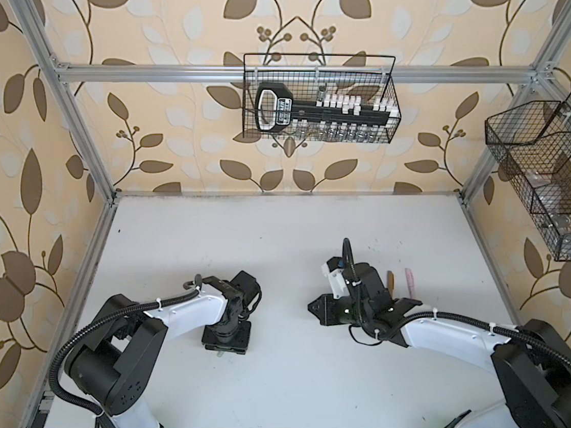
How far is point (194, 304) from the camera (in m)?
0.590
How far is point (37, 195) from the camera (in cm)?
91.1
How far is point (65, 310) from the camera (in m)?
1.022
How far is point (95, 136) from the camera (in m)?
1.096
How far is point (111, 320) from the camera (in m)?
0.457
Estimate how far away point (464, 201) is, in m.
1.240
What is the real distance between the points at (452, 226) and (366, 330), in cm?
61.8
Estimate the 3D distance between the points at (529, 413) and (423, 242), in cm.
69.3
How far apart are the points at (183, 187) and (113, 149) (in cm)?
24.5
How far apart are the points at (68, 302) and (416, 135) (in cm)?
108.5
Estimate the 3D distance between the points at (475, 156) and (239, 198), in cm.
73.7
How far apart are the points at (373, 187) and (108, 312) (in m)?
0.962
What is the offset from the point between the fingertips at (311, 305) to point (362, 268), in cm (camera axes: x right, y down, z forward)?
7.9, -10.4, -16.6
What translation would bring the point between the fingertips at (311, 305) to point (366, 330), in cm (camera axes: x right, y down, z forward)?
7.7, 0.7, -20.5
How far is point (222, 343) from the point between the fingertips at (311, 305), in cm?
23.0
